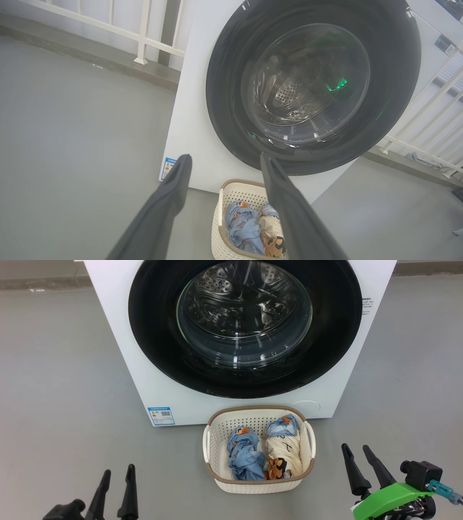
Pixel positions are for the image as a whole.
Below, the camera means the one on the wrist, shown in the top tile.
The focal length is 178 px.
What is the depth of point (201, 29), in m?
0.344
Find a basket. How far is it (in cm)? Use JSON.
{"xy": [231, 187], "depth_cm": 56.6}
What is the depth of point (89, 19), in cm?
102.4
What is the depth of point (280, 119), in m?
0.518
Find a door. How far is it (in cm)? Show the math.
Position in the image: (224, 119)
Edges: (205, 87), (414, 87)
Size in the image = 414 - 205 = 209 px
Real size: about 46.7 cm
Depth = focal length * real size / size in the image = 178 * 46.7 / 209 = 39.8 cm
